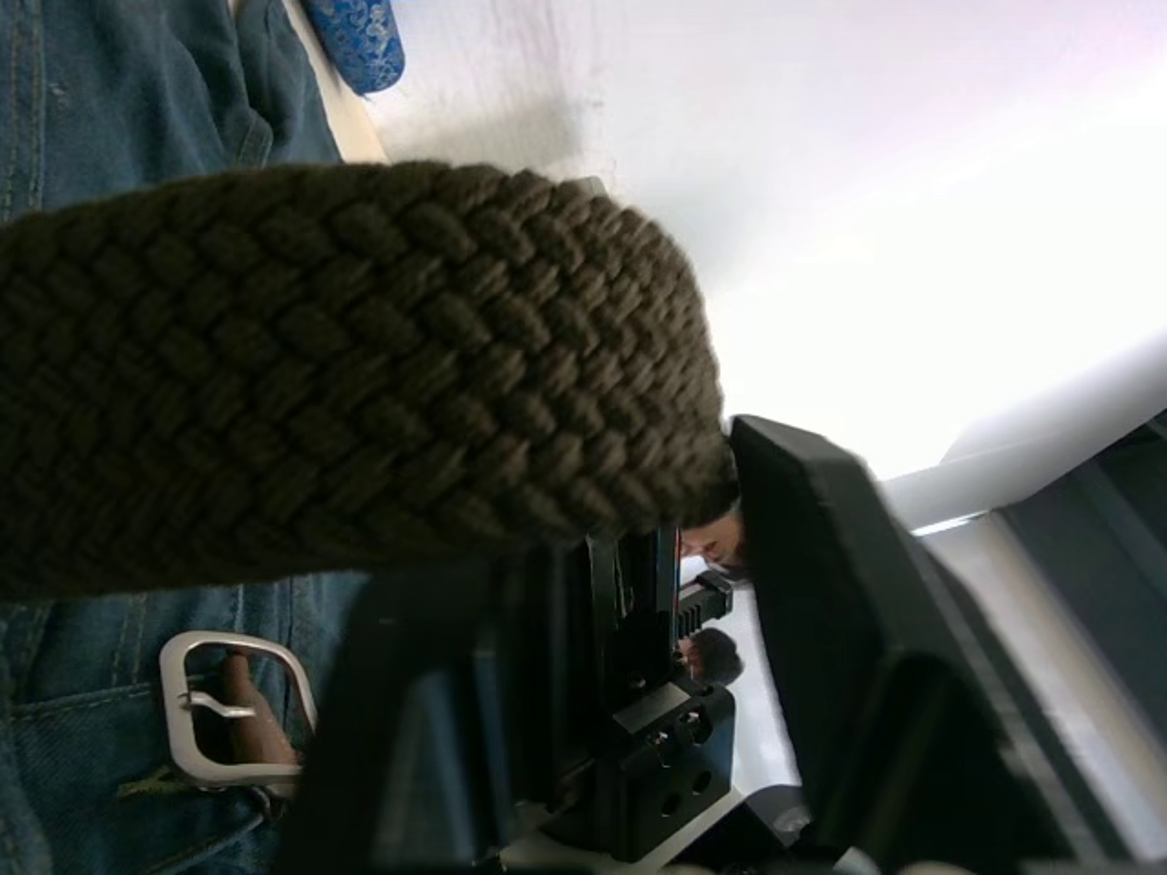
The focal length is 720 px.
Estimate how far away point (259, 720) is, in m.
0.17
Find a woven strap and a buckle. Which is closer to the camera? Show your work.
Woven strap: at (274, 374), depth ≈ 6.0 cm
Buckle: at (196, 766), depth ≈ 14.6 cm
Compare the depths: 6.0 < 14.6
Answer: woven strap
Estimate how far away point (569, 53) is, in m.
0.72
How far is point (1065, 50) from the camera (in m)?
0.86
